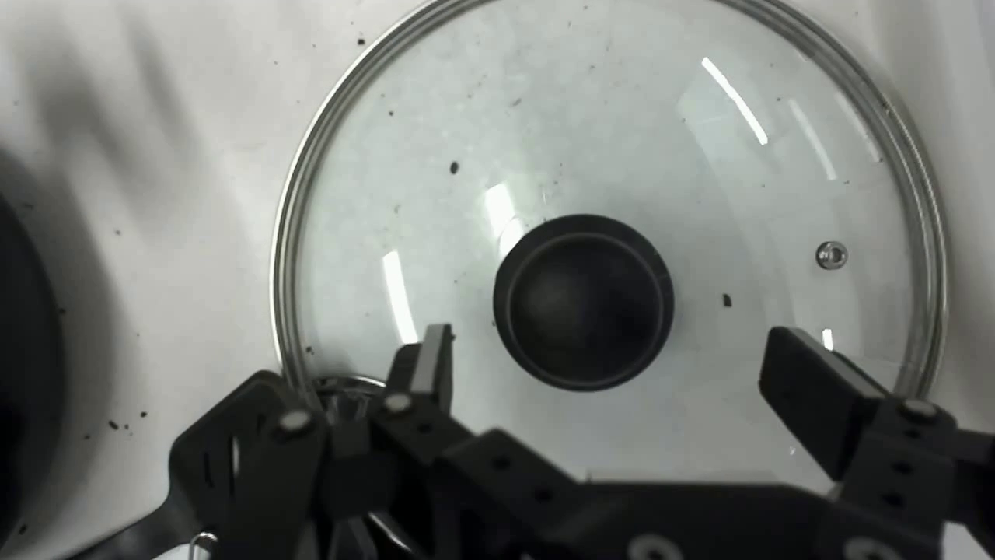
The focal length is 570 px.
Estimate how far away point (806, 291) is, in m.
0.22
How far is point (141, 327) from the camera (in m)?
0.26
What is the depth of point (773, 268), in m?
0.22
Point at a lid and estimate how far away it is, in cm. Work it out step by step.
Location: (609, 181)
Edges: (278, 220), (942, 251)
Size in pixels = sqrt((942 - 278)^2 + (251 - 220)^2) = 665 px
Physical size: about 25.7 cm
Depth = focal length * physical size / size in pixels = 570 * 25.7 / 665 = 22.0 cm
